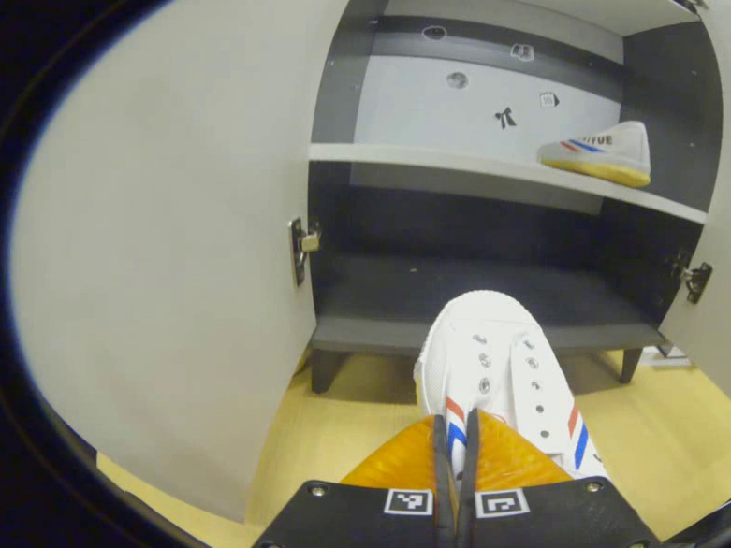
Less than 8 inches from the camera: is that where the spot at 632,352 is? Reply YES or NO.
Answer:
NO
What's the depth of the spot at 389,149 in this frame in inches? A rough figure will do. Just the number.
Answer:
8
Please tell me the depth of the spot at 393,168 as seen from the camera. Measure in inches. A rough figure will do. Just the number.
Answer:
18
At what distance from the camera does the spot at 541,168 appear in inches? A rough figure will do. Just the number.
Answer:
8
So how far is the spot at 246,165 from the spot at 622,189 in inches? A rough figure will do. Just the number.
Answer:
12
What is the distance between the spot at 389,149 and the spot at 541,168, measured point to point in inches? A rough figure will do. Just the number.
Answer:
5
Could you estimate how far the spot at 246,165 is from the camera in inches? A rough figure will do. Just the number.
Answer:
6
how far away is the spot at 622,189 from the camera in this shot
Measure in inches. A rough figure will do. Just the number.
Answer:
7
